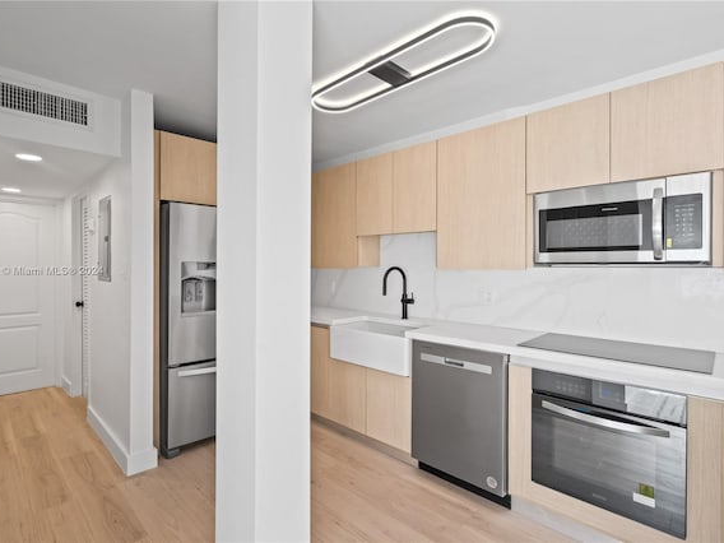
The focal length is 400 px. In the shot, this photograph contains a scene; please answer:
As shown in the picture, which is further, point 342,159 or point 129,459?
point 342,159

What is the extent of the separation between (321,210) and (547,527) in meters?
2.83

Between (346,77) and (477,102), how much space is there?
92 cm

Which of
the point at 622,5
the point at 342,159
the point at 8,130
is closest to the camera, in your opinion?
the point at 622,5

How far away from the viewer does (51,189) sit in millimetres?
3695

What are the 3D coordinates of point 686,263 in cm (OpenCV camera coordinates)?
(154, -4, 197)

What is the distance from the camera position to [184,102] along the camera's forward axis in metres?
2.64

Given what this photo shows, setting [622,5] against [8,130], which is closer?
[622,5]

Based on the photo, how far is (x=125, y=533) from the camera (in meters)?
1.97

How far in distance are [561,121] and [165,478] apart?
318 cm

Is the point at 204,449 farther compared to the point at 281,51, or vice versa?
the point at 204,449

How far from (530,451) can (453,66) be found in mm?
2052

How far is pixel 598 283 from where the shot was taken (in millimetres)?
2438

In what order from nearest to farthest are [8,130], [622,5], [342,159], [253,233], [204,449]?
[253,233] → [622,5] → [8,130] → [204,449] → [342,159]

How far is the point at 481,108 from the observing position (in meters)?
2.71

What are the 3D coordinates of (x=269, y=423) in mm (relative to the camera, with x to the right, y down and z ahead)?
(-320, 526, 1381)

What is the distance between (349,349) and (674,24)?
8.21 feet

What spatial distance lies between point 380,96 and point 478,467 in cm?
222

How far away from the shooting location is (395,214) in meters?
3.11

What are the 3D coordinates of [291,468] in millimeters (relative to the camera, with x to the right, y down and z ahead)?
(-259, 717, 1459)

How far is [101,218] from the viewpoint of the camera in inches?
119

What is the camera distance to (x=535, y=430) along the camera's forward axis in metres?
2.13

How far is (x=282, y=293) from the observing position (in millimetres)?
1415
